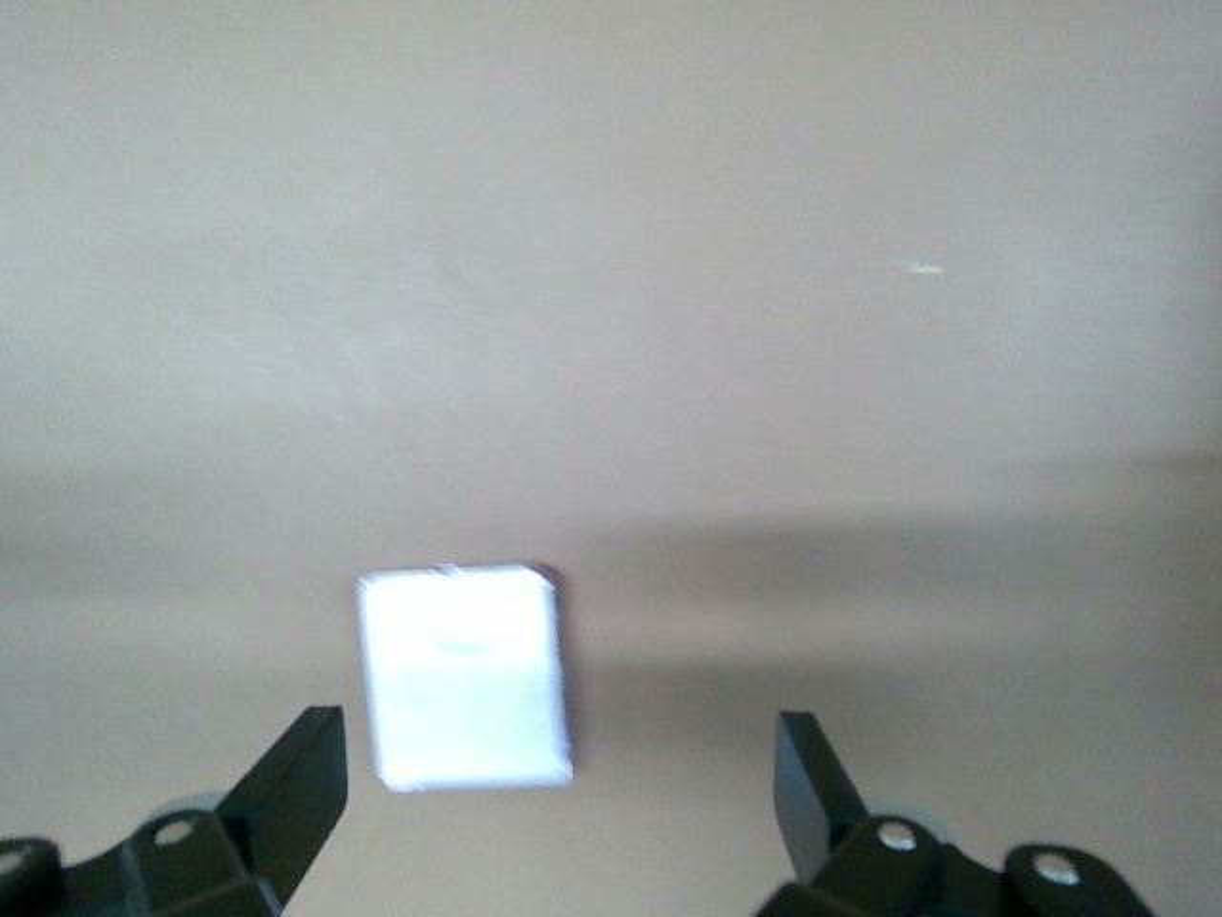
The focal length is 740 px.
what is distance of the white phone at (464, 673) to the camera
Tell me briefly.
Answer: From the lens, the white phone at (464, 673) is about 0.299 m away.
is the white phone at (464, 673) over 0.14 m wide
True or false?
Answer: False
